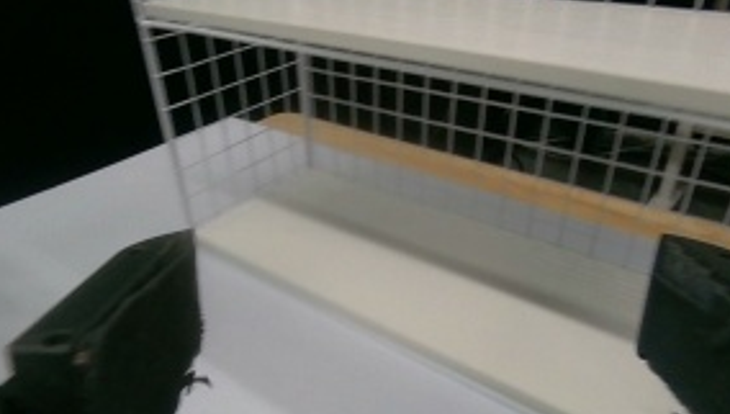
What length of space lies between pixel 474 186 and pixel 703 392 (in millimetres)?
514

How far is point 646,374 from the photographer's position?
0.324 meters

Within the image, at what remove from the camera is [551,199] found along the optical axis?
22.34 inches

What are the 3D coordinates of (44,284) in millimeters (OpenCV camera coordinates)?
(-256, 62, 442)

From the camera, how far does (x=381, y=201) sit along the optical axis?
51.4 cm

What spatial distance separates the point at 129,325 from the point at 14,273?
0.465 meters

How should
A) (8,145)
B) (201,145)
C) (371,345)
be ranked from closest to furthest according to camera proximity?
(371,345)
(201,145)
(8,145)

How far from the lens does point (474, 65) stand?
0.865 ft

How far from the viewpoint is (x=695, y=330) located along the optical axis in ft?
0.258

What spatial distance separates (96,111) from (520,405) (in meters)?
0.841

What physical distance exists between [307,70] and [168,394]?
479 millimetres

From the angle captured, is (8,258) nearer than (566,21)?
No

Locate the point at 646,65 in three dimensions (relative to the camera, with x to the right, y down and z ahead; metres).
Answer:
(0.118, -0.059, 0.237)

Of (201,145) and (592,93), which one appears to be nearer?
(592,93)

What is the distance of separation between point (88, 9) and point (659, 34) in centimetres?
85.6

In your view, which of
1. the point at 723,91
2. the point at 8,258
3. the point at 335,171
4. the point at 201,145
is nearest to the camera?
the point at 723,91

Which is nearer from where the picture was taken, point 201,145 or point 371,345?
point 371,345

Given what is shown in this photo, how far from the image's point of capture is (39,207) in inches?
21.85

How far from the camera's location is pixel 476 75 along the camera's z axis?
0.267 metres

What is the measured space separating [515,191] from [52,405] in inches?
21.66

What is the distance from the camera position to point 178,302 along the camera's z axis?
0.084m

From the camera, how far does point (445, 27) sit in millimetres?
312

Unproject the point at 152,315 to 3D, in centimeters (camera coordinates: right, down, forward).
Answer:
(-2.9, 1.5, 7.6)
